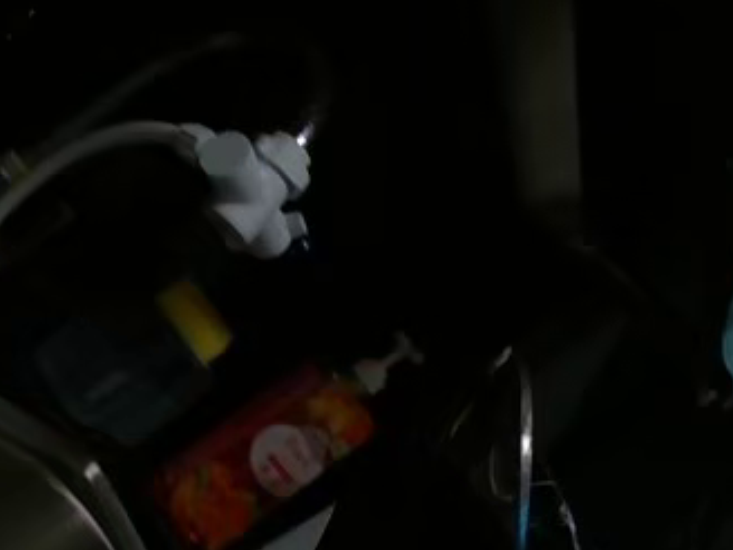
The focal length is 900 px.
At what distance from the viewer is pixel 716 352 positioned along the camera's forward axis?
0.726m

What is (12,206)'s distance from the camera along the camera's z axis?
1.712ft

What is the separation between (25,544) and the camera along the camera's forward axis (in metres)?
0.675

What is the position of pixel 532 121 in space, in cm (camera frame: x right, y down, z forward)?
(16.6, -15.1, 90.2)

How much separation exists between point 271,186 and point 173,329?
1.000 ft

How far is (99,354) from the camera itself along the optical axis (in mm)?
744

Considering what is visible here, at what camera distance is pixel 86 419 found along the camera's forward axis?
758 millimetres

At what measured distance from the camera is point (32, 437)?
2.208 ft

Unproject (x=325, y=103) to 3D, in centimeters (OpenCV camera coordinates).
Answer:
(-2.4, -9.7, 51.9)

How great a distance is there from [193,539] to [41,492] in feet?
0.509

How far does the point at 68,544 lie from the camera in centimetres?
68.4

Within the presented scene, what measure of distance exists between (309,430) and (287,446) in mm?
25

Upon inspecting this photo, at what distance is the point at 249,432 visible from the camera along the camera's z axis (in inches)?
30.97

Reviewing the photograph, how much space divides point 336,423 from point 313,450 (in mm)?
32

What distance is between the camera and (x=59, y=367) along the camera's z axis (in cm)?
73.1

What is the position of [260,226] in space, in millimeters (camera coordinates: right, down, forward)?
(-59, -25, 491)
